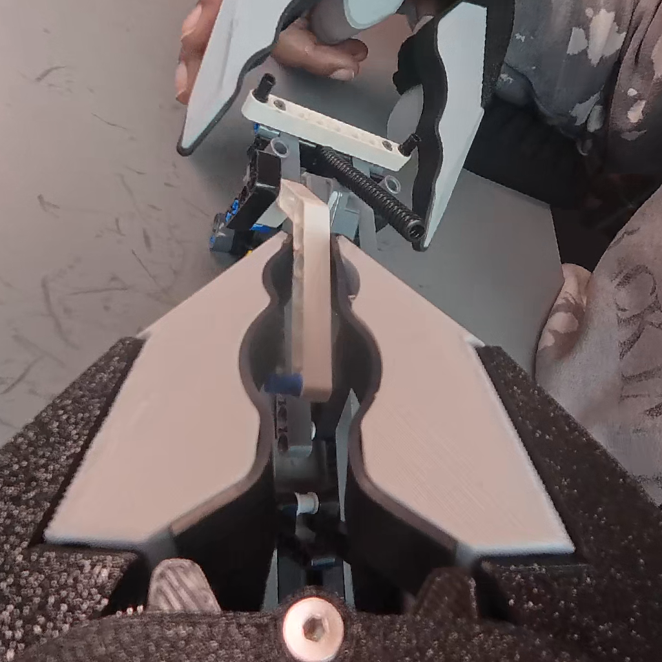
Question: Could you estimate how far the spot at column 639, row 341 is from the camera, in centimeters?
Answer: I'd estimate 27.1 centimeters.

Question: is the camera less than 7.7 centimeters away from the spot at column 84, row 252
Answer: no

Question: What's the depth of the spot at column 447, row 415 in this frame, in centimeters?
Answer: It's 8.3 centimeters away.

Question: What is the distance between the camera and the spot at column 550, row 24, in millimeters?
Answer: That's 329 millimeters.

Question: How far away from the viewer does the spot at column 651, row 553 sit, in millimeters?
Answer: Approximately 66 millimeters.

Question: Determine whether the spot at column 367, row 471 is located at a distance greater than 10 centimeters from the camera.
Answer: no

